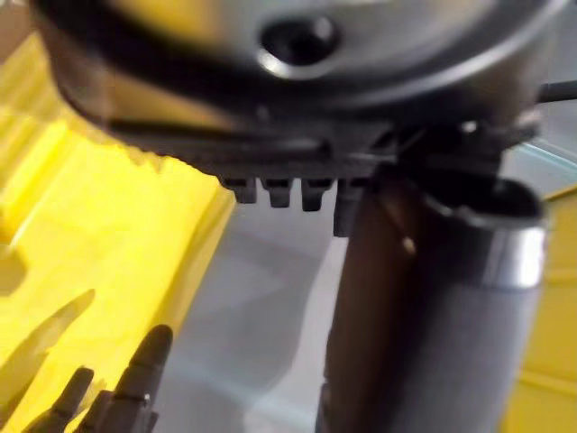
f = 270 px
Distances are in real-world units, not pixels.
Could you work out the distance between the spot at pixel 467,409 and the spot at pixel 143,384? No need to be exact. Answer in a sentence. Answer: I'd say 5 inches.
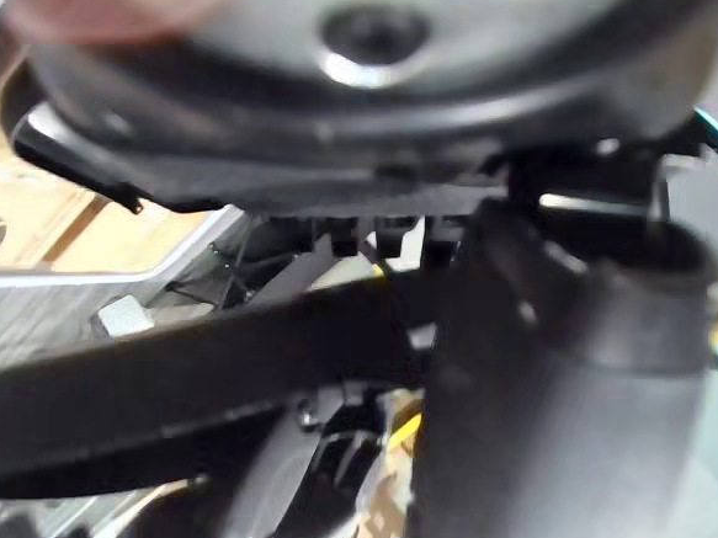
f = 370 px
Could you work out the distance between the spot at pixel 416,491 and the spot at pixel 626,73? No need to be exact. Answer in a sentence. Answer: I'd say 3 inches.
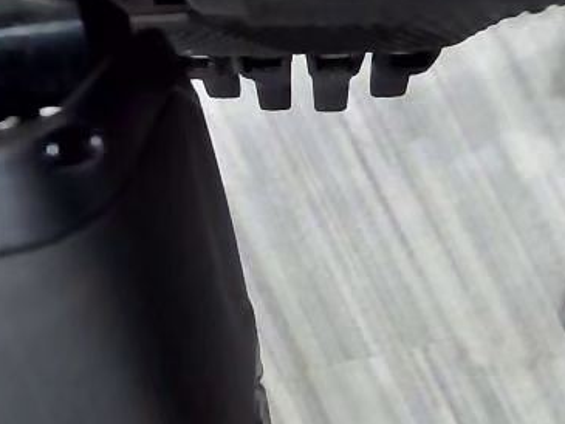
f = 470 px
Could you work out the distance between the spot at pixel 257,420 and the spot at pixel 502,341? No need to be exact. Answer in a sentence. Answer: I'd say 28 inches.
